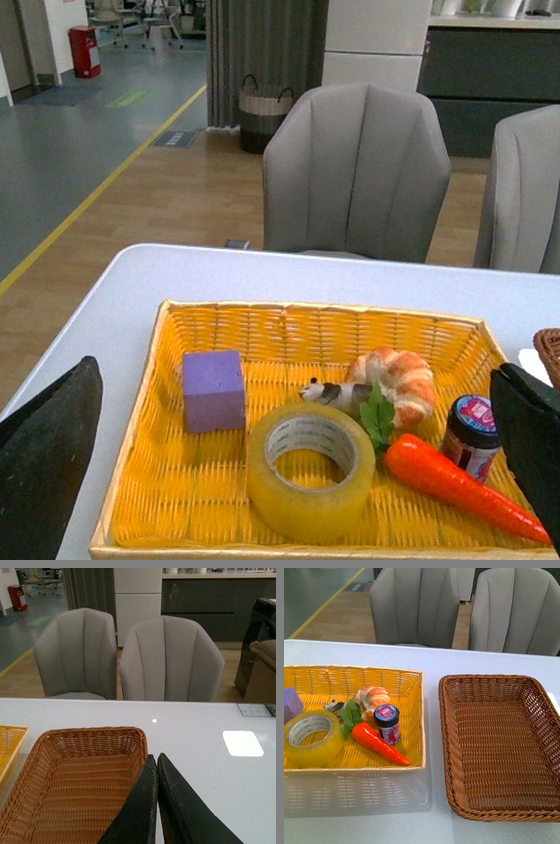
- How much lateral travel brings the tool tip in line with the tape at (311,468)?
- 5.3 cm right
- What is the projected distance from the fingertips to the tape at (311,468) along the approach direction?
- about 23.2 cm
